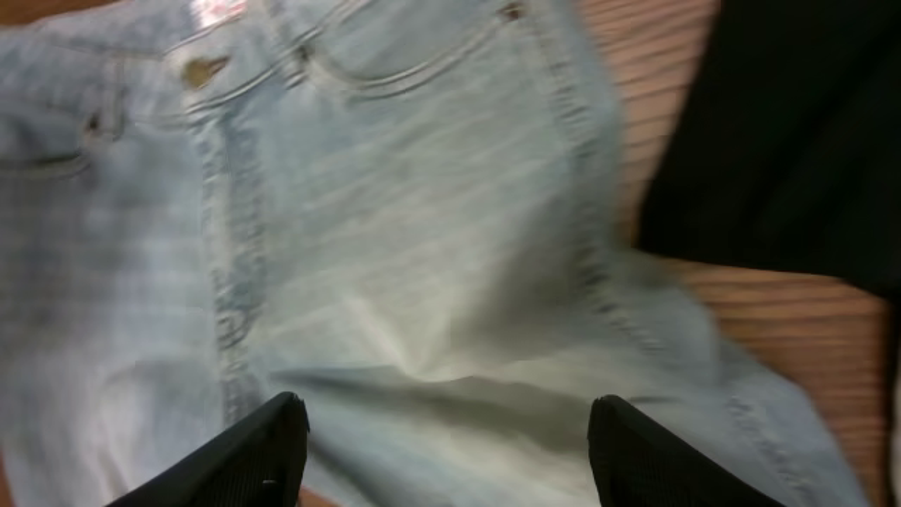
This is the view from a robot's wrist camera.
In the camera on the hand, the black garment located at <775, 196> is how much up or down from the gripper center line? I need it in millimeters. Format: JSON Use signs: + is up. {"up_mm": 11}
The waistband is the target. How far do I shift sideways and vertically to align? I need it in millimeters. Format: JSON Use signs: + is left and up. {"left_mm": 216, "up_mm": 62}
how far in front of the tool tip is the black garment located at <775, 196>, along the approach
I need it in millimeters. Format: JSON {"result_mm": 120}
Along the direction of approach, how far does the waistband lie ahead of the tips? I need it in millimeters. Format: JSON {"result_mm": 244}
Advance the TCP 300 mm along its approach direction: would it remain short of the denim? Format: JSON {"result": false}
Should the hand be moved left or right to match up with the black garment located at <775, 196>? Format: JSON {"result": "right"}
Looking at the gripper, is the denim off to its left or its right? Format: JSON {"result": "left"}
